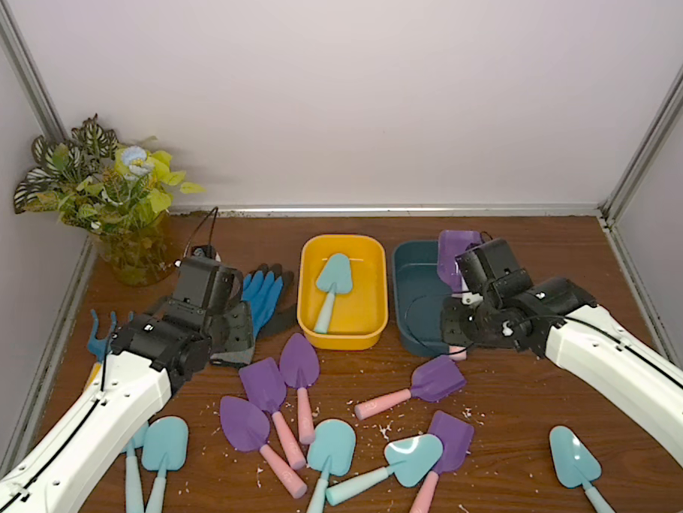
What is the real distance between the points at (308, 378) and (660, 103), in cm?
84.7
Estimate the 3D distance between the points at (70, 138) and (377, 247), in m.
0.645
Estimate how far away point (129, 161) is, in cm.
96.6
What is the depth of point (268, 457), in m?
0.867
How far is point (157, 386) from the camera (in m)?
0.529
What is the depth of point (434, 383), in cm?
95.8
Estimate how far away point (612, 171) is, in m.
1.159
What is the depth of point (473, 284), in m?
0.665
